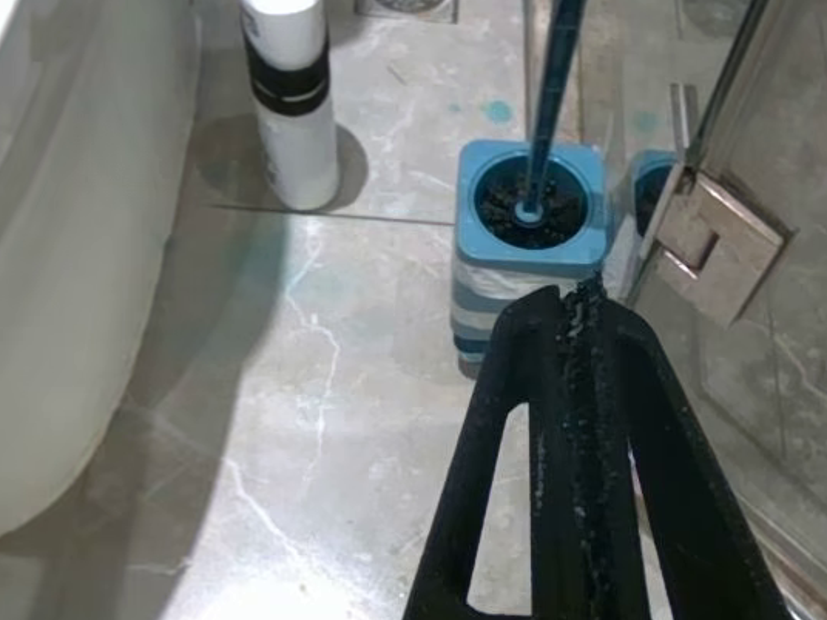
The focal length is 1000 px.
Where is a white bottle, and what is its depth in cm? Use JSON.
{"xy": [289, 71], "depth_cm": 65.1}
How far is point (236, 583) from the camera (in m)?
0.655
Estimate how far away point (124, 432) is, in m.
0.696
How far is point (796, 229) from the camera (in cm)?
43.7
